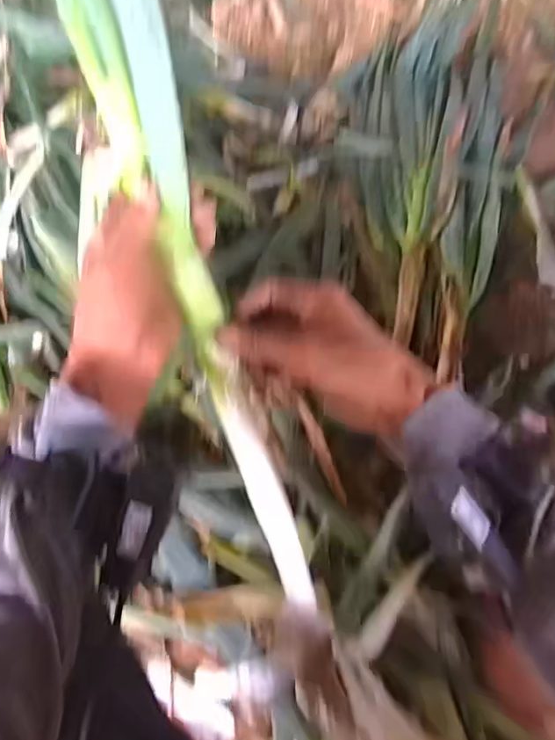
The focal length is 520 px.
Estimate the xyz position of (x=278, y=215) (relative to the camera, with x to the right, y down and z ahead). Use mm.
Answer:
(2, -296, 963)

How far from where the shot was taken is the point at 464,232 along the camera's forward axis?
95.6cm

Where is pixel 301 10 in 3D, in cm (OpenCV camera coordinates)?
(6.2, -85.2, 112.2)

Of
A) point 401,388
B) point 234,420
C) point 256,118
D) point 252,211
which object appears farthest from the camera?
point 256,118

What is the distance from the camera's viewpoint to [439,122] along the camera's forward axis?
1.08 meters

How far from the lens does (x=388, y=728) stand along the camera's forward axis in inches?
25.96

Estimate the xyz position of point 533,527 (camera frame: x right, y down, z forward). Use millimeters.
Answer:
(141, 83, 342)

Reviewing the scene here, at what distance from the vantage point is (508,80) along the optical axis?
1.23m

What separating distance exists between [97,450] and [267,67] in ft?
3.88

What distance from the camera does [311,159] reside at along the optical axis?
105.1 centimetres

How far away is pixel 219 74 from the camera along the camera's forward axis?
3.722 ft

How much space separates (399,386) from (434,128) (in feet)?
3.04

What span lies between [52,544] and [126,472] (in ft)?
0.18

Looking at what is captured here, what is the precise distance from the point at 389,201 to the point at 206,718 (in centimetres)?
85.5

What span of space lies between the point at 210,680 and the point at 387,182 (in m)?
0.87

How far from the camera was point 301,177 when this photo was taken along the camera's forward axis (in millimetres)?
1024

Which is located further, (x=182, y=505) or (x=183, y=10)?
(x=183, y=10)

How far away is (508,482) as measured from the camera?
344mm

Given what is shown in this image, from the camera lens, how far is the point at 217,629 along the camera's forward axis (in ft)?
2.37

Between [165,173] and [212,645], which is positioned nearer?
[165,173]

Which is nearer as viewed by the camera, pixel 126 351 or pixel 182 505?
pixel 126 351

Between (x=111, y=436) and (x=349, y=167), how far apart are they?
88.4 cm

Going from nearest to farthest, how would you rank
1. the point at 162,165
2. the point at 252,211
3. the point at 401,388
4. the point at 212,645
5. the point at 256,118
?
1. the point at 162,165
2. the point at 401,388
3. the point at 212,645
4. the point at 252,211
5. the point at 256,118
